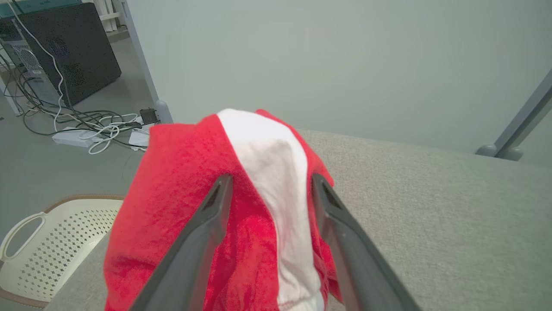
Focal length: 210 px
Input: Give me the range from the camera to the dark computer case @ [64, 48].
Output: about 97.8 centimeters
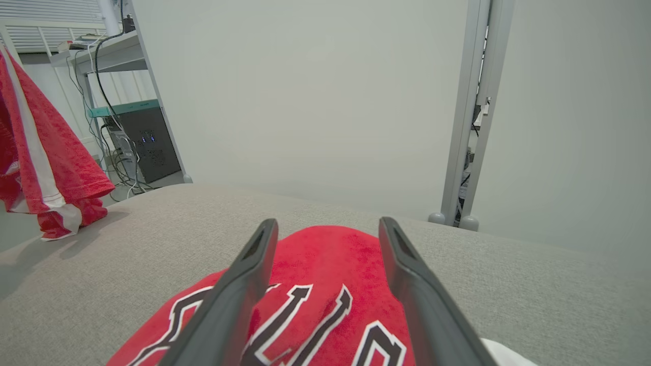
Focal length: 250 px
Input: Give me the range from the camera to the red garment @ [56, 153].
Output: about 34.8 centimeters
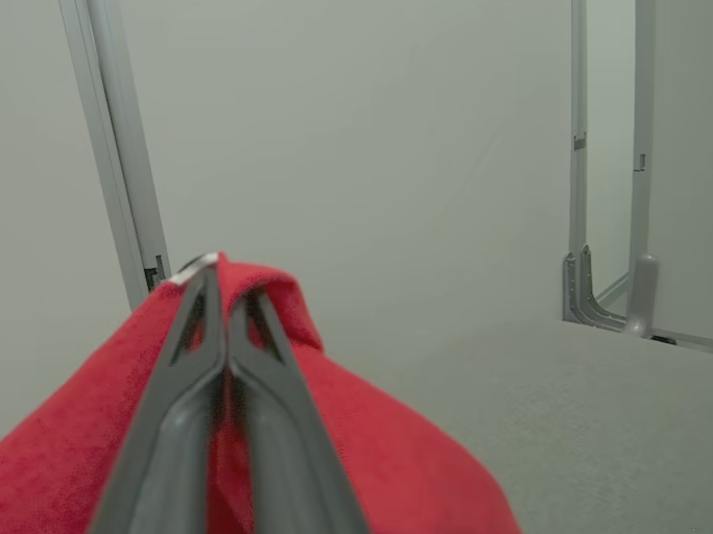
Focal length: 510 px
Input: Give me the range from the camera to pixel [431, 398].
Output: about 54.1 centimeters
